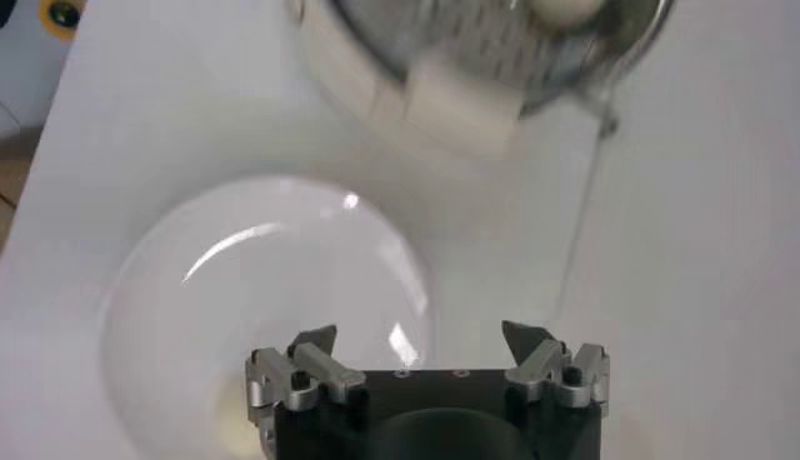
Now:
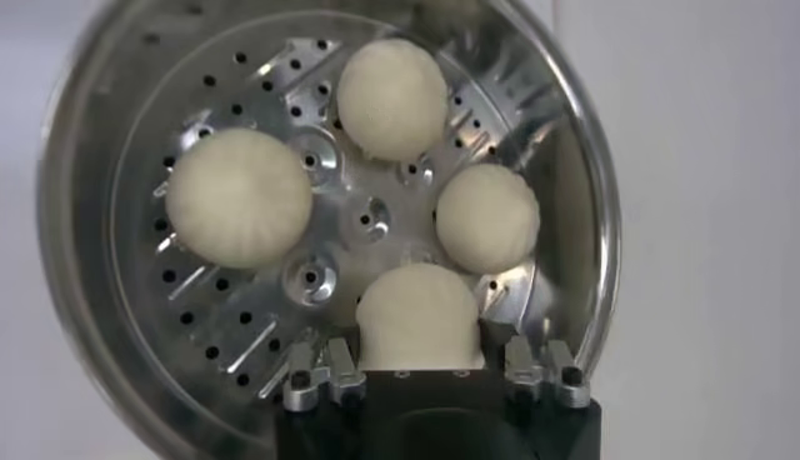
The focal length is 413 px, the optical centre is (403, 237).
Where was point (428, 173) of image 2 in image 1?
out of view
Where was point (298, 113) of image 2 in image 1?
out of view
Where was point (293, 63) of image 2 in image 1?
out of view
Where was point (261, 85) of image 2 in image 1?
out of view
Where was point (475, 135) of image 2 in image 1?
out of view
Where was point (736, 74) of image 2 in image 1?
out of view
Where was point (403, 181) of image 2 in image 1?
out of view
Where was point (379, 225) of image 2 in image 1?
out of view
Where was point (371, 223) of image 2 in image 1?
out of view
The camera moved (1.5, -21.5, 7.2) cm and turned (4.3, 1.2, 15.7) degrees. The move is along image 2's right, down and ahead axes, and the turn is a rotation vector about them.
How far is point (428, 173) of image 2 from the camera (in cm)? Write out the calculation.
Same point in image 1: out of view, so can't triangulate
Estimated depth ≈ 29.4 cm
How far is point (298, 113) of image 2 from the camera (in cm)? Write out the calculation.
Same point in image 1: out of view, so can't triangulate
Estimated depth ≈ 26.3 cm
